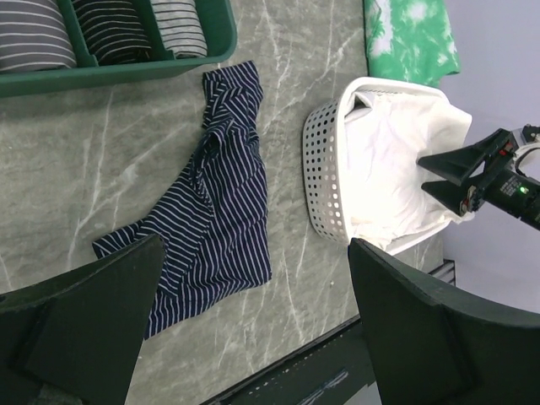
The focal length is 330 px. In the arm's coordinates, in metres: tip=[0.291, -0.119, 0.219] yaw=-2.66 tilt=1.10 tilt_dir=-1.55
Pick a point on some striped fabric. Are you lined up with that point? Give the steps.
Striped fabric: at (208, 218)
Spot straight below the gripper: (118, 229)
Error right in the image: about 0.087 m
Error up in the image: about 0.010 m
Image right, in the arm's axes = (cos(yaw), sin(yaw)) = (cos(-2.66), sin(-2.66)) = (-0.886, -0.463)
Image up, in the arm's axes = (-sin(yaw), cos(yaw)) = (0.463, -0.886)
Move = error right * image right + error up * image up = 0.087 * (-0.886, -0.463) + 0.010 * (0.463, -0.886) = (-0.072, -0.049) m
New position = tip + move = (0.291, -0.119) + (-0.072, -0.049) = (0.219, -0.168) m
Length of the move = sqrt((-0.072)^2 + (-0.049)^2) = 0.087 m
Lined up (within 0.02 m)? 0.087 >= 0.02, so no
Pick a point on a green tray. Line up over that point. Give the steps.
Green tray: at (216, 17)
Spot straight below the gripper: (118, 229)
Error right in the image: about 0.055 m
Error up in the image: about 0.190 m
Image right, in the arm's axes = (cos(yaw), sin(yaw)) = (cos(-2.66), sin(-2.66)) = (-0.886, -0.463)
Image up, in the arm's axes = (-sin(yaw), cos(yaw)) = (0.463, -0.886)
Move = error right * image right + error up * image up = 0.055 * (-0.886, -0.463) + 0.190 * (0.463, -0.886) = (0.039, -0.194) m
New position = tip + move = (0.291, -0.119) + (0.039, -0.194) = (0.330, -0.313) m
Length of the move = sqrt(0.039^2 + (-0.194)^2) = 0.198 m
Lined up already (within 0.02 m)? 0.198 >= 0.02, so no
